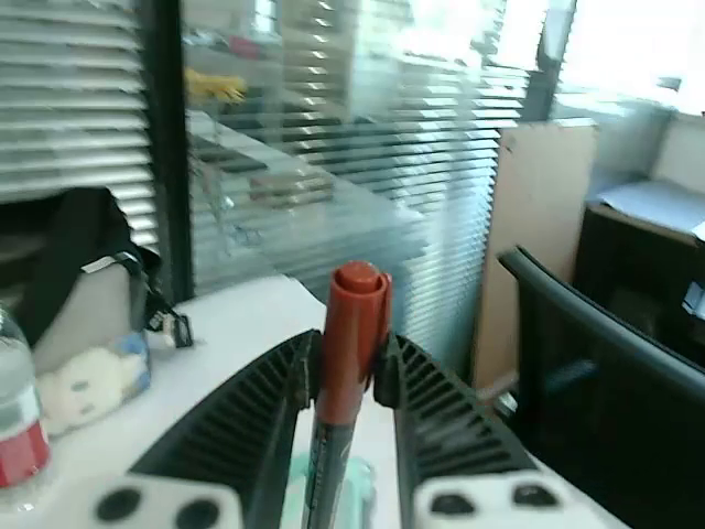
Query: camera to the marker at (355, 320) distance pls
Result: roughly 12.1 cm
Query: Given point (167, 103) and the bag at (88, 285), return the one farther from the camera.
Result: point (167, 103)
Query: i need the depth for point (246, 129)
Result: roughly 77.5 cm
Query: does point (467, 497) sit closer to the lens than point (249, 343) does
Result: yes
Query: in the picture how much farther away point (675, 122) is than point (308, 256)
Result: roughly 91.4 cm
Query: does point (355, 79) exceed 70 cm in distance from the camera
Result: yes
